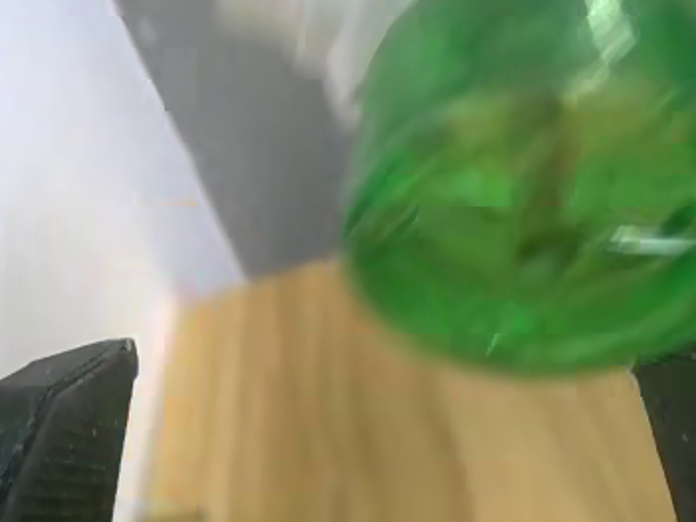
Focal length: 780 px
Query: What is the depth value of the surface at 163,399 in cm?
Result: It's roughly 53 cm from the lens.
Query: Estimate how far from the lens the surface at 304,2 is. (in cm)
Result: Maybe 11 cm.
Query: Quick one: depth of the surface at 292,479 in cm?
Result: It's roughly 43 cm from the lens.
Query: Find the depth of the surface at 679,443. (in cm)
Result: 9 cm from the camera.
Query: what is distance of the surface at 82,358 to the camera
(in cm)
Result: Around 9 cm.
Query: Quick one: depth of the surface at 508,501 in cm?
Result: It's 38 cm away.
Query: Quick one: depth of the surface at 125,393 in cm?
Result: Estimated at 9 cm.
